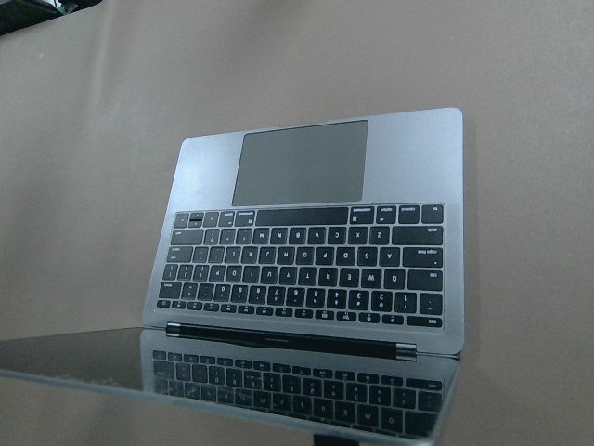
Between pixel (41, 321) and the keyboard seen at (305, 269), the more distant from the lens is pixel (41, 321).
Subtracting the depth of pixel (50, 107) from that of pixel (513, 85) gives -269 mm.
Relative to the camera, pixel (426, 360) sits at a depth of 319 mm.
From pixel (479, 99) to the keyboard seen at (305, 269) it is 218 mm.
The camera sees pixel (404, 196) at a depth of 371 mm.
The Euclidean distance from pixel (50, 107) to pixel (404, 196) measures 560 mm.
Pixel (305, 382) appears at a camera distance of 237 mm.
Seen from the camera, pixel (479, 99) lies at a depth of 385 mm.
